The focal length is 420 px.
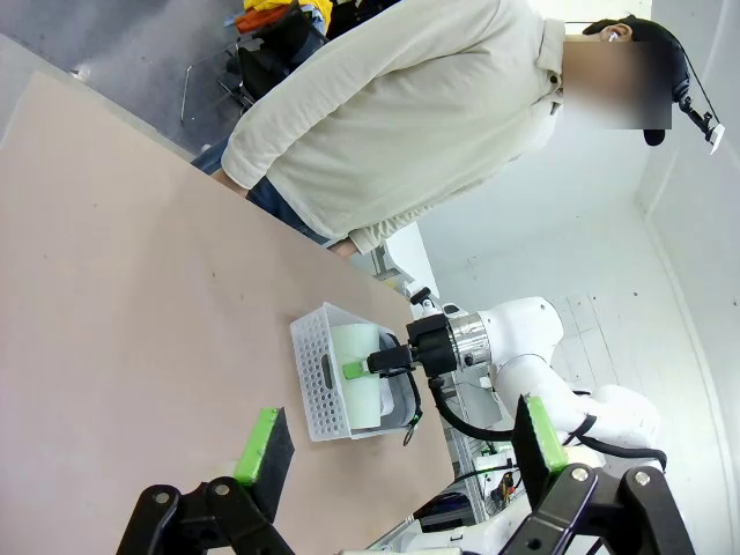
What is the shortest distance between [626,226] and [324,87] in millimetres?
3885

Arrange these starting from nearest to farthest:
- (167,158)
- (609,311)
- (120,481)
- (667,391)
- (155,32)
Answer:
1. (120,481)
2. (167,158)
3. (155,32)
4. (667,391)
5. (609,311)

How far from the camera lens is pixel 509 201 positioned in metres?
3.514

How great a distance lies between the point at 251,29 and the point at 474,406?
2581mm

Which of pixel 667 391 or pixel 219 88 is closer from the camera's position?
pixel 219 88

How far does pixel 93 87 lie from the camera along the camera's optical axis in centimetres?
142.7

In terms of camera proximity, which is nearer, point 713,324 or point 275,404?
point 275,404

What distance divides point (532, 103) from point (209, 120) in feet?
6.966

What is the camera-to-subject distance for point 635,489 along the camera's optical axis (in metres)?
0.076

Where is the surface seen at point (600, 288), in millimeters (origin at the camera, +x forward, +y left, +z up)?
(3444, -2112, -43)

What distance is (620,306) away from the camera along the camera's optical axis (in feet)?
10.822

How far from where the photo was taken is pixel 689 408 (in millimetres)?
2660

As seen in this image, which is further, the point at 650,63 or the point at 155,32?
the point at 155,32

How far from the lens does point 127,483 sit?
30.6 cm

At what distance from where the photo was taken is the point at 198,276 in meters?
0.507

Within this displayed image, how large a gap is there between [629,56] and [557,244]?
11.493 feet

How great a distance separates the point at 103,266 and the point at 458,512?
2416mm

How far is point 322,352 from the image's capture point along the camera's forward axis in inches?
24.50

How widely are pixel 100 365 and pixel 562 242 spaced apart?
408.7cm

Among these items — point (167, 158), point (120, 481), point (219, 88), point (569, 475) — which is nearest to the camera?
point (569, 475)

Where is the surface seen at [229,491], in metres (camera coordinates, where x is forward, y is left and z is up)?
(0.093, 0.035, -0.052)

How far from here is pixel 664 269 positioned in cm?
318.6

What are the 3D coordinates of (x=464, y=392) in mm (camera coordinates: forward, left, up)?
(2208, -517, -596)
